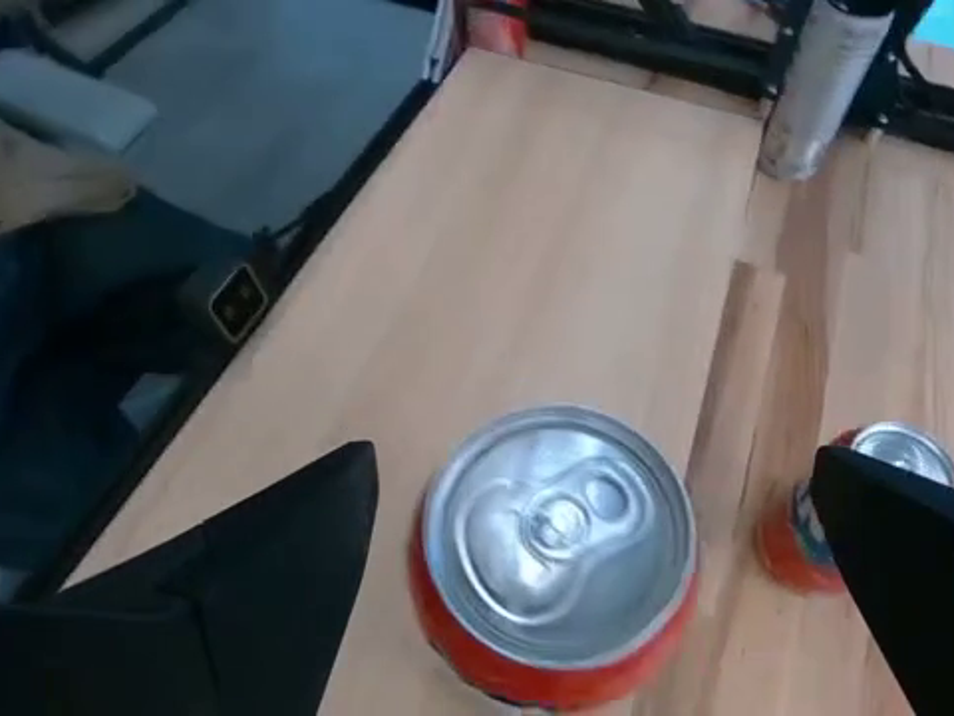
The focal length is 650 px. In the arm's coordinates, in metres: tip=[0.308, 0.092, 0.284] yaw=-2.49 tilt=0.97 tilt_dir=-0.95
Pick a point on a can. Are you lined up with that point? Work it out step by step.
Can: pixel (553, 537)
Going straight down, the gripper lands at: (595, 525)
Offset right in the image ≈ -0.008 m
Offset up in the image ≈ -0.003 m
Image right, in the arm's axes = (cos(yaw), sin(yaw)) = (cos(-2.49), sin(-2.49)) = (-0.795, -0.606)
Image up, in the arm's axes = (-sin(yaw), cos(yaw)) = (0.606, -0.795)
Move = offset right * image right + offset up * image up = -0.008 * (-0.795, -0.606) + (-0.003) * (0.606, -0.795) = (0.005, 0.007) m
Goal = tip + move = (0.308, 0.092) + (0.005, 0.007) = (0.313, 0.099) m
Distance to move = sqrt(0.005^2 + 0.007^2) = 0.009 m
Lined up (within 0.02 m)? 0.009 < 0.02, so yes
